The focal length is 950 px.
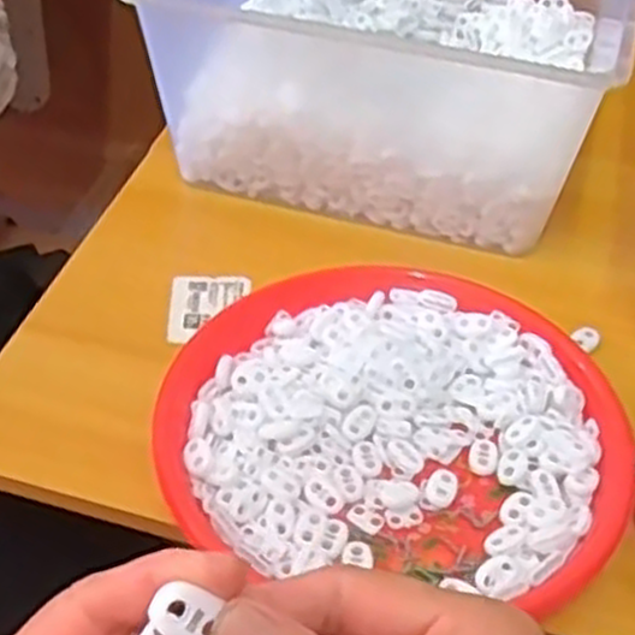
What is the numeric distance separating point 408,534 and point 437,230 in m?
0.23

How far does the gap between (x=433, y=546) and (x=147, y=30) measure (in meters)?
0.35

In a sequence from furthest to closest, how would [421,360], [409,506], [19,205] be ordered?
[19,205]
[421,360]
[409,506]

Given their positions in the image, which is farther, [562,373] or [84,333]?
[84,333]

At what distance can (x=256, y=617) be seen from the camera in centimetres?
22.4

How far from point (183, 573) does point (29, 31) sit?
3.368ft

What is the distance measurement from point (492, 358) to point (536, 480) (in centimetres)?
7.7

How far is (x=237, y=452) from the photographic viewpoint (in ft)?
1.58

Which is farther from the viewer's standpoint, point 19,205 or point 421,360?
point 19,205

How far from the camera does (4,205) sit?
4.036 ft

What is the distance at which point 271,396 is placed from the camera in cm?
50.2

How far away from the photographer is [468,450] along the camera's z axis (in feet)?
1.63

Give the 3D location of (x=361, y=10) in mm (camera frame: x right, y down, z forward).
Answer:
(33, -228, 734)

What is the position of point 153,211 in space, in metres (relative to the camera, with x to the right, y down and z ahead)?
(-0.113, -0.072, 0.656)

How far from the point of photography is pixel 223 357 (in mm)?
523

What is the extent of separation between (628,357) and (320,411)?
193mm

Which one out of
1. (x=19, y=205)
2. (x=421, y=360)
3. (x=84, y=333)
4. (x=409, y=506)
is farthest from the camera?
(x=19, y=205)

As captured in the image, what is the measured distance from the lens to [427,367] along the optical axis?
20.51 inches

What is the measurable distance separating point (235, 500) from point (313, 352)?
0.335ft

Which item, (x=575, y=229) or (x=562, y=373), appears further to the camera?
(x=575, y=229)

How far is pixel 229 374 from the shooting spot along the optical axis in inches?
20.40

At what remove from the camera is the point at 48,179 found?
1.25m

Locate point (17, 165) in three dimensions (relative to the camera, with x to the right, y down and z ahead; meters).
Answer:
(-0.382, -0.191, 1.217)
